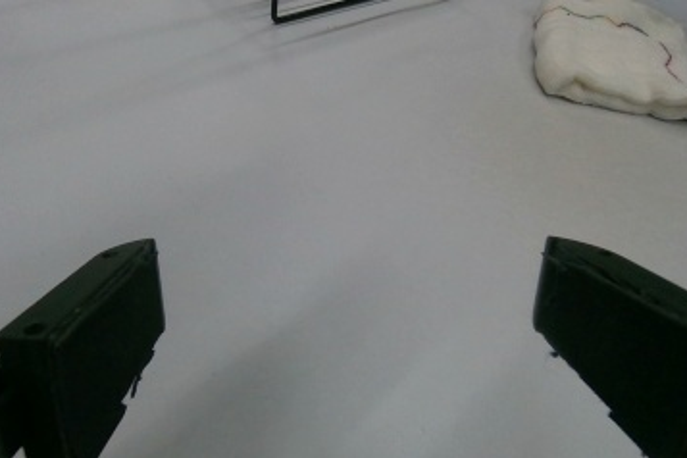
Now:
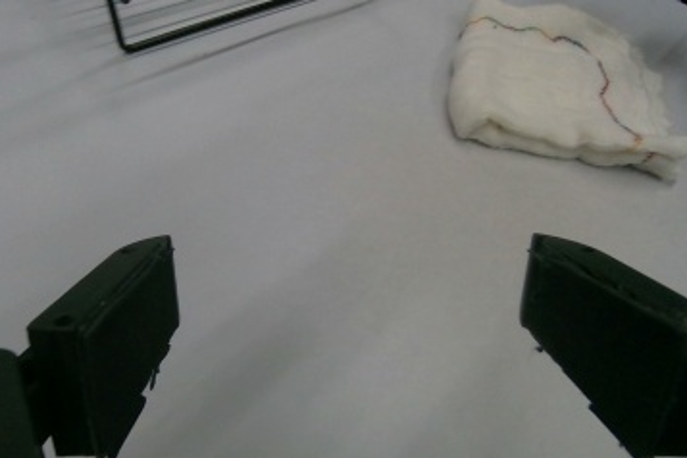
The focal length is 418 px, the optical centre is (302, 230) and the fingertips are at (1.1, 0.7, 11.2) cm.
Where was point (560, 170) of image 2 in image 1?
[636, 122]
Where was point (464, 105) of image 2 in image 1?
[553, 67]
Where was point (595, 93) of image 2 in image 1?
[661, 64]
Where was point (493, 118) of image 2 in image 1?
[579, 76]
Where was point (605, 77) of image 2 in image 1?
[668, 53]
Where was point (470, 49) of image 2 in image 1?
[551, 28]
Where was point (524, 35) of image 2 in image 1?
[593, 21]
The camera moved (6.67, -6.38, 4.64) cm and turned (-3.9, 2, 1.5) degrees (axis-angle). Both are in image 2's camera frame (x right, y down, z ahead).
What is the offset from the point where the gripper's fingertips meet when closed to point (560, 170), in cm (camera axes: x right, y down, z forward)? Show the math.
Match in image 1: (636, 122)
Lens distortion: small
Without the rotation = (636, 122) rotated by (3.9, -2, -1.5) degrees = (616, 86)
Disparity in y = 86 − 170 = -84 px
Pixels from centre = 86 − 230 = -144 px
Depth = (focal length × move down − pixels from centre × move ahead) ÷ disparity = (418 × (-6.38) − (-144) × 4.64) ÷ (-84) = (-2666.84 − (-668.16)) ÷ (-84) = -1998.68 ÷ (-84) = 23.8 cm
Right of the camera = (x − centre x) × depth ÷ focal length = (560 − 302) × 23.8 ÷ 418 = 14.7 cm
Down from the camera = (y − centre y) × depth ÷ focal length = (170 − 230) × 23.8 ÷ 418 = -3.4 cm
From the fingertips = (right, down, depth) − fingertips = (14.7, -3.4, 23.8) − (1.1, 0.7, 11.2) = (13.6, -4.1, 12.6) cm
Is that point where the fingertips would close? no
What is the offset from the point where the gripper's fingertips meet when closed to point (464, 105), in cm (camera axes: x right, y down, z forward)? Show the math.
Match in image 1: (553, 67)
Lens distortion: small
Without the rotation = (553, 67) rotated by (3.9, -2, -1.5) degrees = (536, 31)
Disparity in y = 31 − 105 = -74 px
Pixels from centre = 31 − 230 = -199 px
Depth = (focal length × move down − pixels from centre × move ahead) ÷ disparity = (418 × (-6.38) − (-199) × 4.64) ÷ (-74) = (-2666.84 − (-923.36)) ÷ (-74) = -1743.48 ÷ (-74) = 23.6 cm
Right of the camera = (x − centre x) × depth ÷ focal length = (464 − 302) × 23.6 ÷ 418 = 9.1 cm
Down from the camera = (y − centre y) × depth ÷ focal length = (105 − 230) × 23.6 ÷ 418 = -7.1 cm
From the fingertips = (right, down, depth) − fingertips = (9.1, -7.1, 23.6) − (1.1, 0.7, 11.2) = (8.0, -7.8, 12.4) cm
Is that point where the fingertips would close? no
